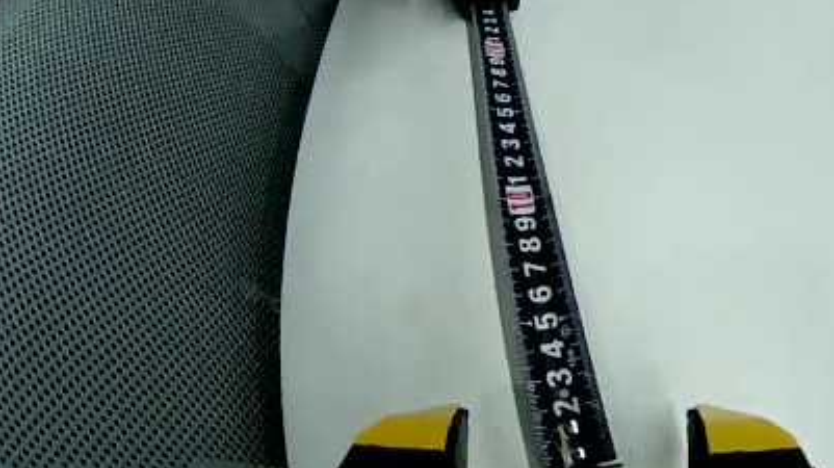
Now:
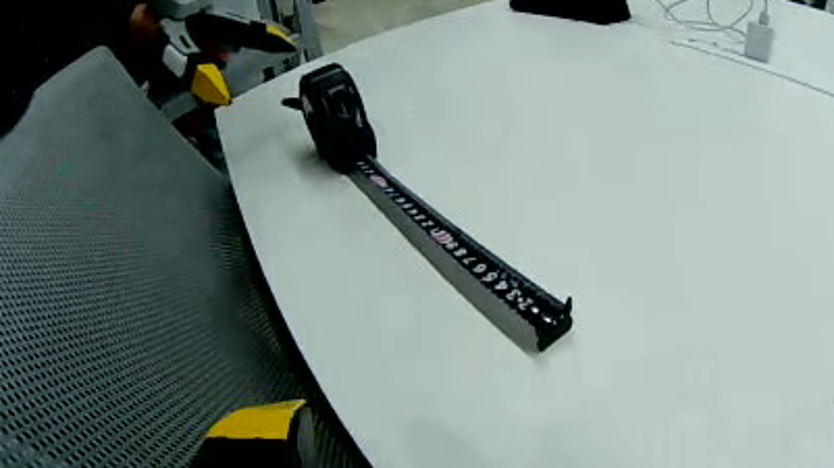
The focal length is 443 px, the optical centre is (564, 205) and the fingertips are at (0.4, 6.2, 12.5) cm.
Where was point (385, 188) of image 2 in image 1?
[498, 63]
